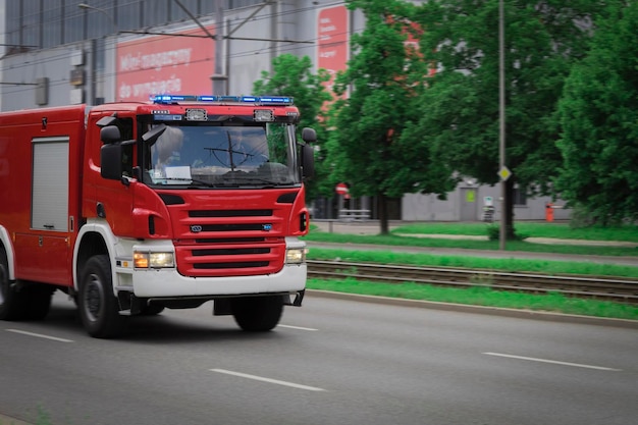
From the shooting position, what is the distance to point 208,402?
356 inches

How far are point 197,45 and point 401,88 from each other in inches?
1251

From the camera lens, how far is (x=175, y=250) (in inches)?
493

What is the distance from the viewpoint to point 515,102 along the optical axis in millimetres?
40281

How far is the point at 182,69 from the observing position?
75.6 meters

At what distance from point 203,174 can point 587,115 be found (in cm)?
2598

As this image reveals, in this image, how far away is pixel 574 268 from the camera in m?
26.3

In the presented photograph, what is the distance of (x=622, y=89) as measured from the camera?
35.8 metres

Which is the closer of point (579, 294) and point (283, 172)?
point (283, 172)

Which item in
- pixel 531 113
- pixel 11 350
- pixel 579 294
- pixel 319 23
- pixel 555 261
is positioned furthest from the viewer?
pixel 319 23

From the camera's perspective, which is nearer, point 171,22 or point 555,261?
point 555,261

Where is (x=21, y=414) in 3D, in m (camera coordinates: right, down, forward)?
(-2.38, 1.61, 8.38)

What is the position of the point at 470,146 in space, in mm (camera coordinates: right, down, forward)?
(5887, -2577, 40781)

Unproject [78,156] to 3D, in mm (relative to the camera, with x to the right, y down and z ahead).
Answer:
(-3185, -744, 13914)

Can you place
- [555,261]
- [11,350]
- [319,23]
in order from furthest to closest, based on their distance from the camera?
1. [319,23]
2. [555,261]
3. [11,350]

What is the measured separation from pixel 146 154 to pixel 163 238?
1.04m

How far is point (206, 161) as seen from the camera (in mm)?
12719

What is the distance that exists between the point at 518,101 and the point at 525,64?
153 cm

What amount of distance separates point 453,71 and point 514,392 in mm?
33953

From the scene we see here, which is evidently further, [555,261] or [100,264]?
[555,261]

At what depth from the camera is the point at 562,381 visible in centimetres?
1030

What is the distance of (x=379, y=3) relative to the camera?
46312mm

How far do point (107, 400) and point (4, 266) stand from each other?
7.22m
